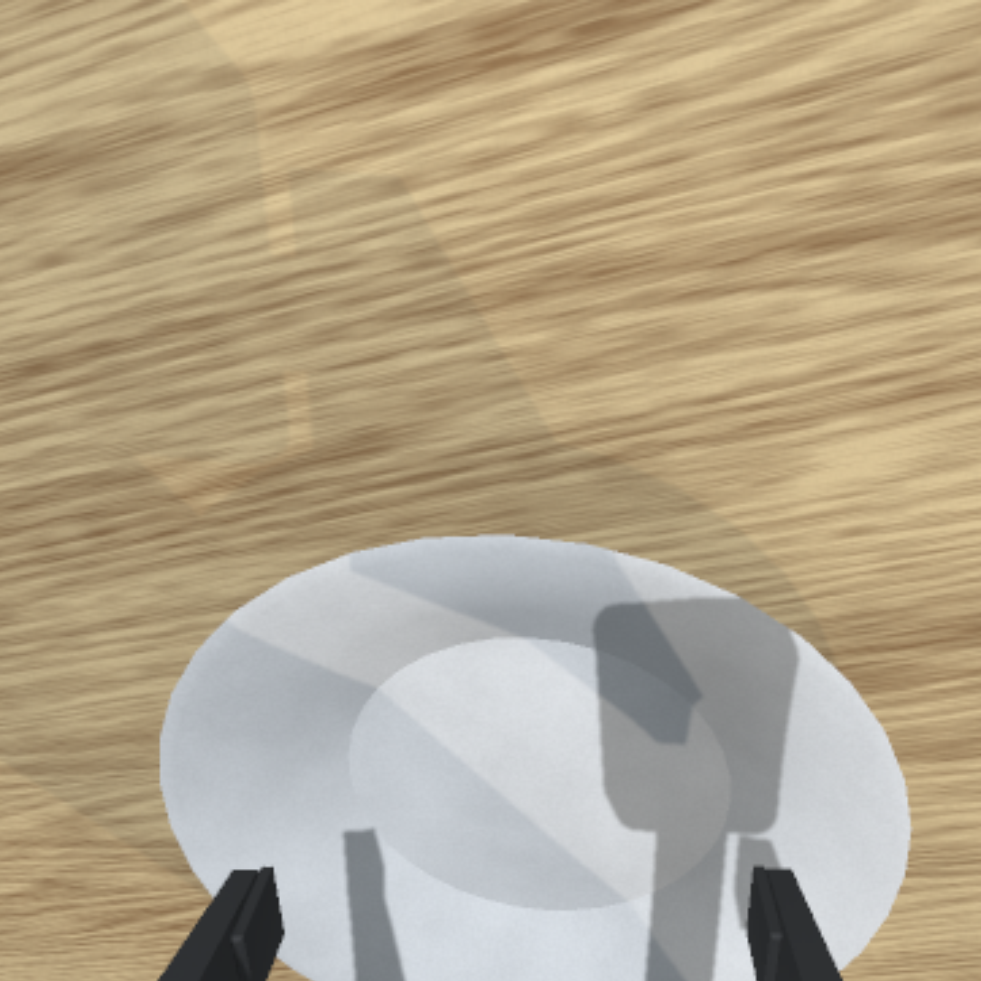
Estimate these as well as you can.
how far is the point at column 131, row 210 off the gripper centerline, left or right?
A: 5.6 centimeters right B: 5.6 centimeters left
B: 5.6 centimeters left
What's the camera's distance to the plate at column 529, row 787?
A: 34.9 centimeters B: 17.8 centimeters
B: 17.8 centimeters
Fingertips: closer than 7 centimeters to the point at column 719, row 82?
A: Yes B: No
B: No
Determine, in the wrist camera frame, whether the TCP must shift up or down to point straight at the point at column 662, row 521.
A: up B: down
A: up
